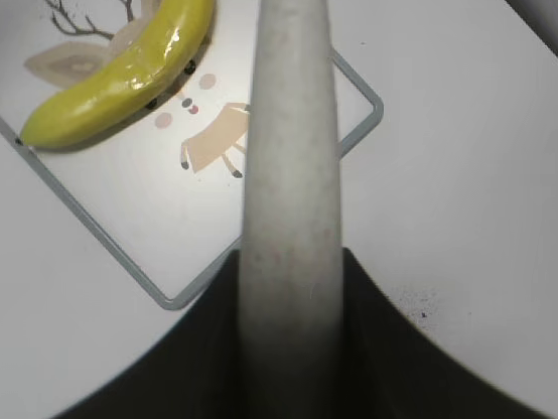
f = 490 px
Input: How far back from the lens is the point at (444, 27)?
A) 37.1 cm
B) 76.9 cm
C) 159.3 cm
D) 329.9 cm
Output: A)
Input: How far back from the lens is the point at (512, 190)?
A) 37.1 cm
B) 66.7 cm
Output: A)
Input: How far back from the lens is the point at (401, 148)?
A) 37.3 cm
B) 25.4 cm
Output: A)
